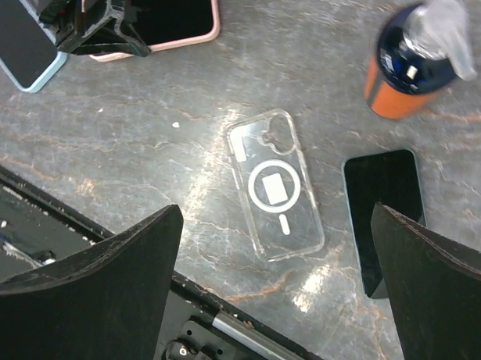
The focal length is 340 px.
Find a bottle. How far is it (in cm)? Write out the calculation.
Position in the image: (421, 57)
Opposite edges: (393, 15), (437, 92)
Size in pixels = √((437 − 393)² + (92 − 15)²) = 89 px
Physical size ≈ 5.4 cm
Depth = focal length × physical size / size in pixels = 340 × 5.4 / 89 = 20.6 cm
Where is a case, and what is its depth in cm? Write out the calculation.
Position in the image: (278, 203)
Opposite edges: (255, 117), (293, 255)
Size in pixels = √((293 − 255)² + (255 − 117)²) = 143 px
Physical size ≈ 15.2 cm
Depth = focal length × physical size / size in pixels = 340 × 15.2 / 143 = 36.1 cm
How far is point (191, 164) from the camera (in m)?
0.376
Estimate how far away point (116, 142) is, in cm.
39.3
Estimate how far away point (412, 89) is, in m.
0.206
